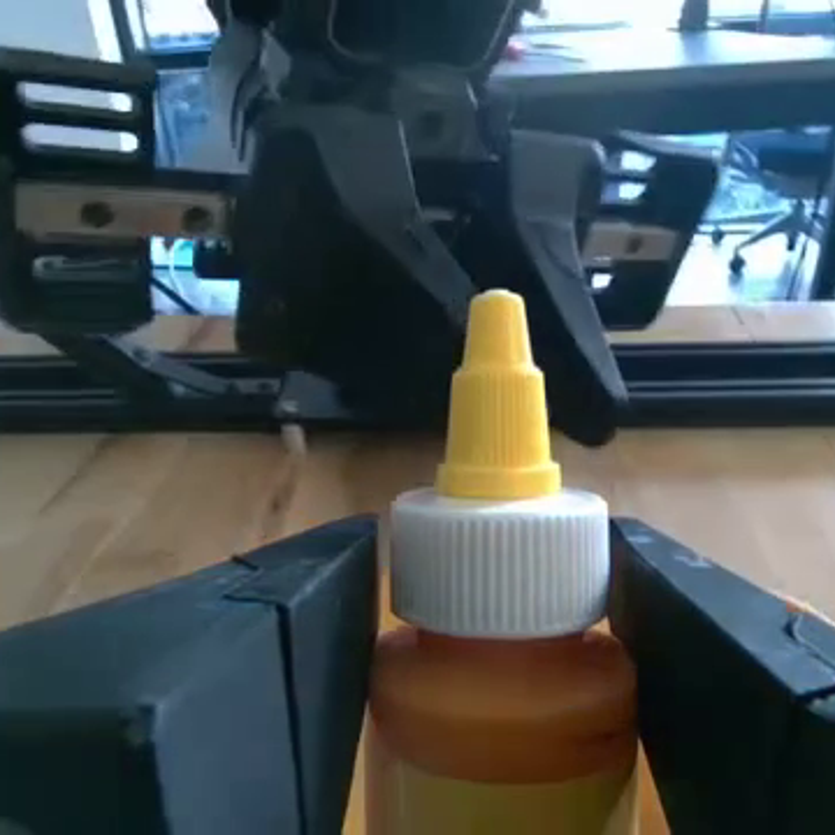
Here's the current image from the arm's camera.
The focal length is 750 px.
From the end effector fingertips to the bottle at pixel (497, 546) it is 0.9 in.
